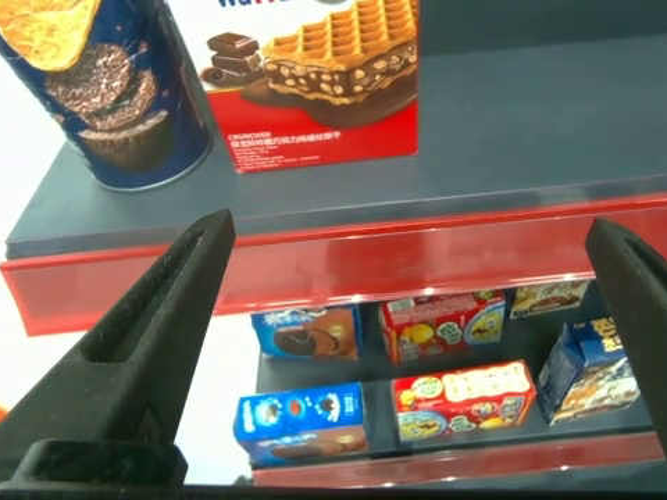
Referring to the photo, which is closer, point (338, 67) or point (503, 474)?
point (338, 67)

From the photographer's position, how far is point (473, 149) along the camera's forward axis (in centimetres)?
23.1

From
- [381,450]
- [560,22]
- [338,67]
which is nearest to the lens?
[338,67]

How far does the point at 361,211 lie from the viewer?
0.209 metres

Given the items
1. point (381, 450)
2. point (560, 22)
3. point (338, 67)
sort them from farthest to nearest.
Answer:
point (381, 450) → point (560, 22) → point (338, 67)

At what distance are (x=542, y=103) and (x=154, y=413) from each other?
0.823 ft

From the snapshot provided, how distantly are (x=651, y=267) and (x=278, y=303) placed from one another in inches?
6.27

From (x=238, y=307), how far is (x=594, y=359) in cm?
32.5

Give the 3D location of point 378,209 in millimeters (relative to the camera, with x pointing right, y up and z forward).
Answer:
(21, 19, 208)

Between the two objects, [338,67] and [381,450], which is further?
[381,450]

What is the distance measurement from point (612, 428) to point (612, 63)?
41.6cm

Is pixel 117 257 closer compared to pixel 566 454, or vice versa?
pixel 117 257

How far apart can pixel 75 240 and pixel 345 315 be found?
333mm

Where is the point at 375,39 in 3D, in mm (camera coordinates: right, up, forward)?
(17, 84, 180)

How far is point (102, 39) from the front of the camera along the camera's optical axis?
0.183 meters

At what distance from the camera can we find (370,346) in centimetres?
55.7

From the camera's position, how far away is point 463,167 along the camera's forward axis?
22.2cm

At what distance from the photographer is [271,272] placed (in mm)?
212

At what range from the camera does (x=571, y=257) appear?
211 millimetres

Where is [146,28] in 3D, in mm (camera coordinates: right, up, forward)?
(-75, 89, 190)

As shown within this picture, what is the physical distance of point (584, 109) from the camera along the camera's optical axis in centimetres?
24.3

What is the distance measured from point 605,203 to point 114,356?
20.8cm

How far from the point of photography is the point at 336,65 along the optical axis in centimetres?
18.8
